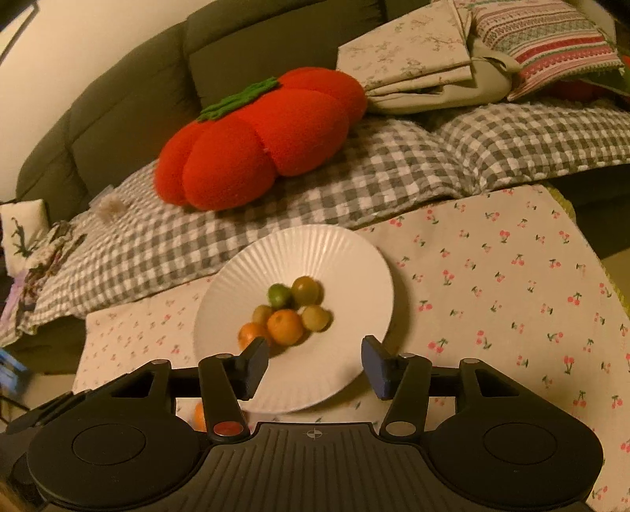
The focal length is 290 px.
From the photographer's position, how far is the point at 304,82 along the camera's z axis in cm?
36.0

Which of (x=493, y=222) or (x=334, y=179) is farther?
(x=334, y=179)

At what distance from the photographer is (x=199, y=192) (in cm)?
34.9

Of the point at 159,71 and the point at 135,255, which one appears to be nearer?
the point at 135,255

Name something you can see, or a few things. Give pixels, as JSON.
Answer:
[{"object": "loose tangerine", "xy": [199, 417]}]

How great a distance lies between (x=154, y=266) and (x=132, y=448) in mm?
436

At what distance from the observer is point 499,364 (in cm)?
21.0

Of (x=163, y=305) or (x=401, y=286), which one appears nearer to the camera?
(x=401, y=286)

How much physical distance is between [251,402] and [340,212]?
0.24 meters

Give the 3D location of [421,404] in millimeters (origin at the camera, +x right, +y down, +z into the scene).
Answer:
(27, 34, 66)

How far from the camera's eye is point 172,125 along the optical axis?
736 mm

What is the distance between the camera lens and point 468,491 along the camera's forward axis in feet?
0.12

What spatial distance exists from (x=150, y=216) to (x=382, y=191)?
1.316ft

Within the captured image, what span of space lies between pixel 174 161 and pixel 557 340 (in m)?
0.51

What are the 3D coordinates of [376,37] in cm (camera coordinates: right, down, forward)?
(13.0, -50.4, 47.0)

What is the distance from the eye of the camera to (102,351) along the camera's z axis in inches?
15.75

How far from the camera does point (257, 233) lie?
1.265ft

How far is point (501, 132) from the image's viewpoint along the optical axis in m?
0.33
